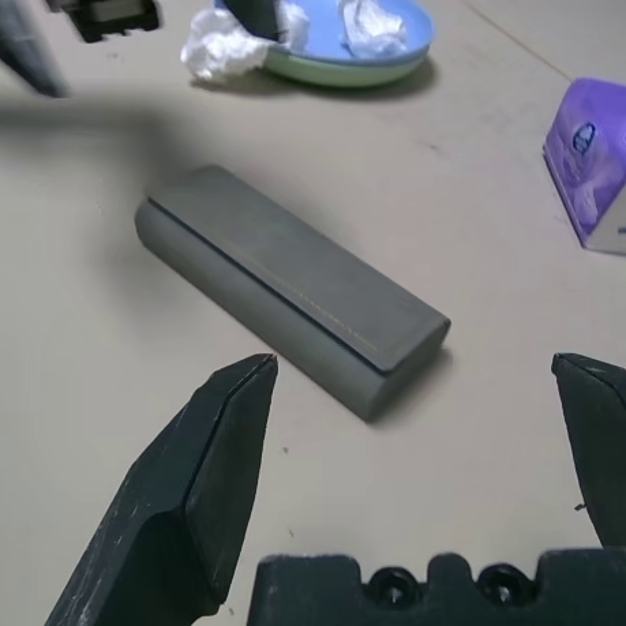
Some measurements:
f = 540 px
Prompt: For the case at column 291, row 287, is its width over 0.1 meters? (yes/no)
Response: No

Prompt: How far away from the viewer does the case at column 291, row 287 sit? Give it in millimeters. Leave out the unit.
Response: 231

